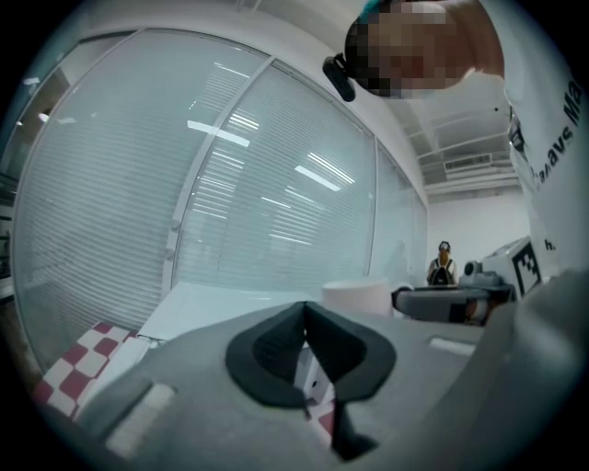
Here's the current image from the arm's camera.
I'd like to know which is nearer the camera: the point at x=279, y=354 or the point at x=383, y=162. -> The point at x=279, y=354 sits closer.
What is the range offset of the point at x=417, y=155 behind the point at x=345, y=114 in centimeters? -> by 126.5 cm
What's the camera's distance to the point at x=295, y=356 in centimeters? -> Approximately 8.3 cm.
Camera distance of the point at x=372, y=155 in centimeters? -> Roughly 117.6 cm from the viewpoint.
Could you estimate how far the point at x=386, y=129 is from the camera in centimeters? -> That's 144.3 cm.
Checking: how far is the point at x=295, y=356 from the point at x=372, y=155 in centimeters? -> Around 158.6 cm, point to point.
